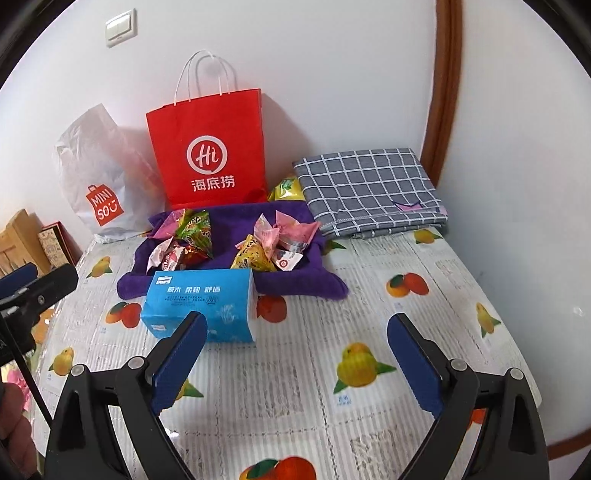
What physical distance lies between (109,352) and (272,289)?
0.293 meters

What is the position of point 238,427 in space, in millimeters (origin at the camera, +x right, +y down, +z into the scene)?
(-65, 210, 197)

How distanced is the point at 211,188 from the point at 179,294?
26.7 centimetres

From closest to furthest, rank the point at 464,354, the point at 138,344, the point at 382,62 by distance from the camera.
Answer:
the point at 464,354, the point at 138,344, the point at 382,62

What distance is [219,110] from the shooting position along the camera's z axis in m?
0.371

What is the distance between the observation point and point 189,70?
0.380 metres

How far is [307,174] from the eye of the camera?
1.711 ft

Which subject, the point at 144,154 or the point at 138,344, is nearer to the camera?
the point at 138,344

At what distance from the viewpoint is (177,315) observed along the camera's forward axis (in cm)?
25.6

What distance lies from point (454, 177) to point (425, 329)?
45.8 cm

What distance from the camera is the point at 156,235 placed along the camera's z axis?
0.398 m

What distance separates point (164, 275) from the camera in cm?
30.7

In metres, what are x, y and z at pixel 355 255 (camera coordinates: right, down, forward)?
(0.110, 0.027, 0.419)

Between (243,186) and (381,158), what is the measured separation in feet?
1.143

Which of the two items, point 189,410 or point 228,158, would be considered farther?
point 228,158

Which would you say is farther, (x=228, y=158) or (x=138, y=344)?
(x=228, y=158)

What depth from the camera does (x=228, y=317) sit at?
25.9 centimetres

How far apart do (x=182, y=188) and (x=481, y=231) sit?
0.718m

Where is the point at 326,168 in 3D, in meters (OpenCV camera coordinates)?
(0.073, -0.168, 0.531)

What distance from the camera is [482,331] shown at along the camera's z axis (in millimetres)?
265

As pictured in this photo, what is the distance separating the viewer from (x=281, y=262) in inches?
14.82

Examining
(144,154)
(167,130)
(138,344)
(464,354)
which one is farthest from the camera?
(144,154)

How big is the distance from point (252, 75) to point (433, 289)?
0.563 meters
